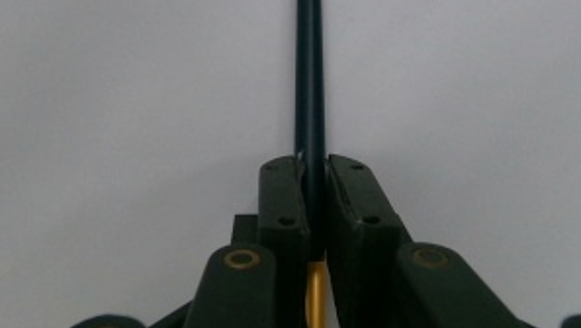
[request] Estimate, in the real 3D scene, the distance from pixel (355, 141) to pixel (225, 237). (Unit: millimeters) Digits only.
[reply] 40
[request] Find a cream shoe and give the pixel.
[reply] Cream shoe not visible
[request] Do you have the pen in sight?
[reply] Yes
